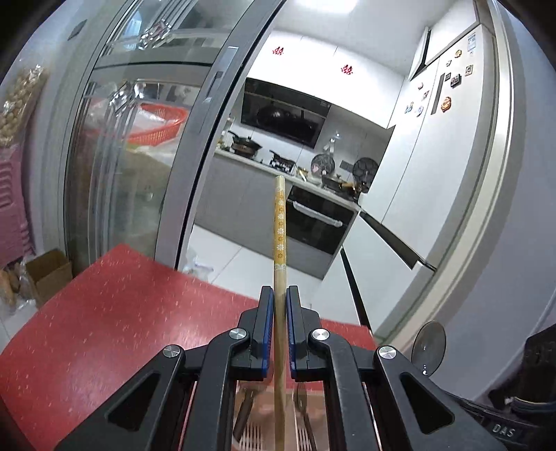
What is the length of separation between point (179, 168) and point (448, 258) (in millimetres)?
717

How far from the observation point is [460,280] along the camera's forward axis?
1.114ft

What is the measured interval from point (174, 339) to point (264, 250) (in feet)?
5.514

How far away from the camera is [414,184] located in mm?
692

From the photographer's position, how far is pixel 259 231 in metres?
1.947

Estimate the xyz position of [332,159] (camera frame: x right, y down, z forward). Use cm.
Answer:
(54.6, -81.7, 211.3)

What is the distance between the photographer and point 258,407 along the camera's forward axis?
0.554 ft

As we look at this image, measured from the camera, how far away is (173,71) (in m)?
0.355

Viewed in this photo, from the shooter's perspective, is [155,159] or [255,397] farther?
[155,159]

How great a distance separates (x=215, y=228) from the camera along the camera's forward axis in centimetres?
200.7

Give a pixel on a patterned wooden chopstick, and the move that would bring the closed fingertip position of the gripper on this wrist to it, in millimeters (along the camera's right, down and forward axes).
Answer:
[280,229], offset (0, -40, 17)

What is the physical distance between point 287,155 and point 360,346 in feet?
6.769

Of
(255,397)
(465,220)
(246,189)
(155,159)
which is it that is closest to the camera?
(255,397)

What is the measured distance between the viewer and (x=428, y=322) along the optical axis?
1.252 ft

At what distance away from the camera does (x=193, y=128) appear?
391 mm

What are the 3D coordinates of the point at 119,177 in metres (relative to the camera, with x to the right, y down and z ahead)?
(-0.492, -0.182, 0.498)

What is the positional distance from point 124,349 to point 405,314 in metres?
0.697

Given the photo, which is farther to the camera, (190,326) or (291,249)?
(291,249)
